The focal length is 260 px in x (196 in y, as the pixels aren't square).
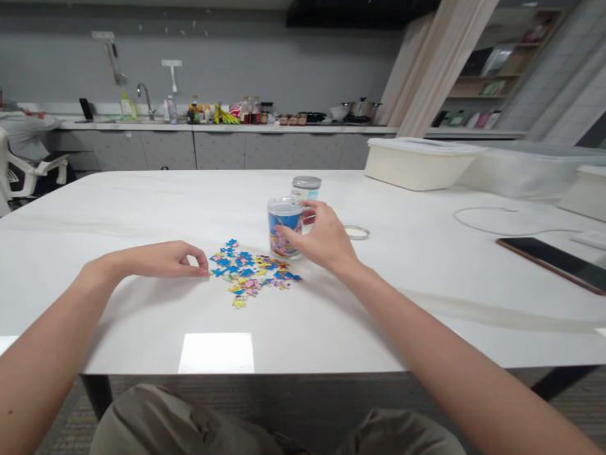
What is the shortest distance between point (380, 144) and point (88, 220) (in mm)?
858

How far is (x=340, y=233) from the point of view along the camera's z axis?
35.0 cm

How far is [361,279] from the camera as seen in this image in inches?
12.10

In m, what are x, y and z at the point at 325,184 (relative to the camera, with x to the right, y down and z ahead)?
(0.072, -0.205, 0.983)

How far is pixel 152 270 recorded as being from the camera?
265 millimetres

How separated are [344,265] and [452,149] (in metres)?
0.70

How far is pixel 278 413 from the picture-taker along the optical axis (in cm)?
73.2

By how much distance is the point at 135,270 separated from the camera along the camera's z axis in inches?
9.88

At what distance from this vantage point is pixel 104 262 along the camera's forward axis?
23.3 centimetres

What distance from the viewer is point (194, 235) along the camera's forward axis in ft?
1.43

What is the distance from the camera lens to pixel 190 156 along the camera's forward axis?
6.515 ft

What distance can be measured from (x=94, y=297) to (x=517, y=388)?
1.232 ft

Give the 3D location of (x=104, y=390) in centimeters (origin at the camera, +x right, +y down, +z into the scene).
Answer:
(-42.8, 47.8, 45.2)

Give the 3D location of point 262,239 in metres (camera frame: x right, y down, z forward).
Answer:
(-0.077, 0.029, 0.468)

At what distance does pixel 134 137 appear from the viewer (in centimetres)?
180.4
